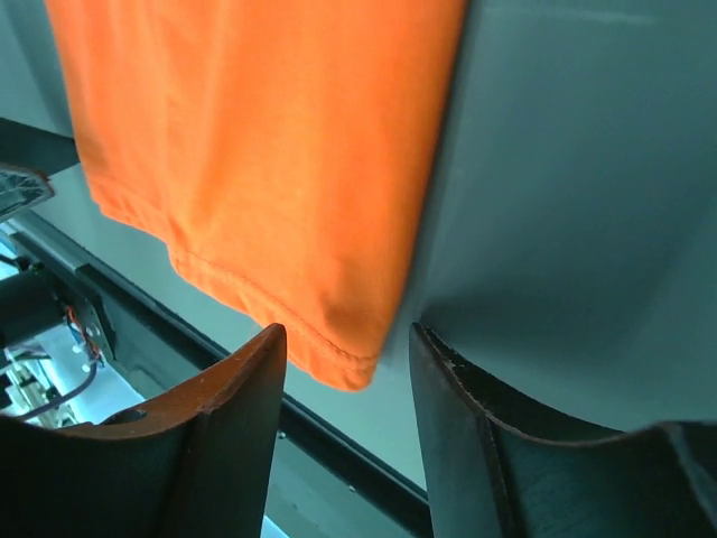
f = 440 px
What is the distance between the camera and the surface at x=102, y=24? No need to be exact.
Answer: Around 0.19 meters.
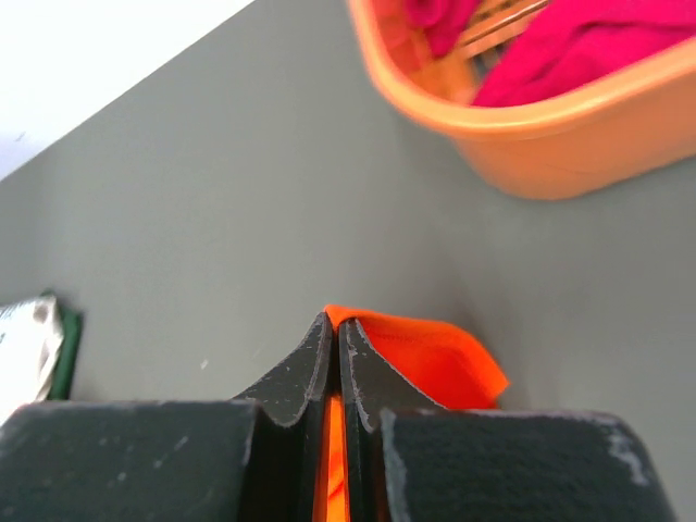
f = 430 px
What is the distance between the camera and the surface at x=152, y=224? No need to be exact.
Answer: Around 0.51 meters.
